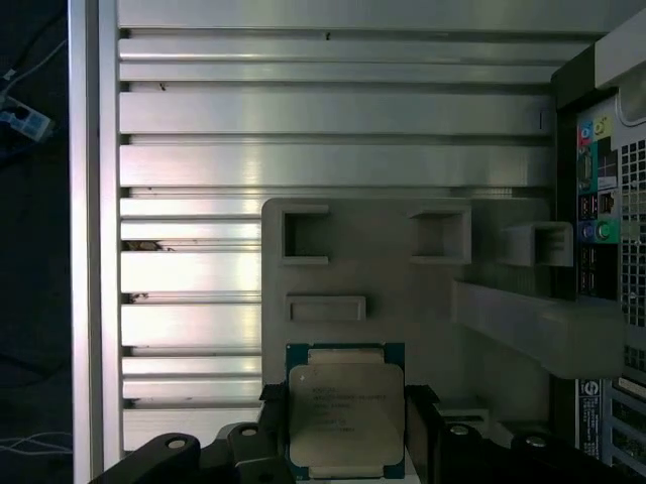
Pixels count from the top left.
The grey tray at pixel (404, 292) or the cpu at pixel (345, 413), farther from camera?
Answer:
The grey tray
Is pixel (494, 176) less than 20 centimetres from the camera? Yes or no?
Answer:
No
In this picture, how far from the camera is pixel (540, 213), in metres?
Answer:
0.299 metres
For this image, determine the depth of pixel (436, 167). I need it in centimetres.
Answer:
30.3 centimetres
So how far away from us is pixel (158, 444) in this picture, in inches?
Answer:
3.8 inches
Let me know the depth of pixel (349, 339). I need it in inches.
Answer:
11.6 inches
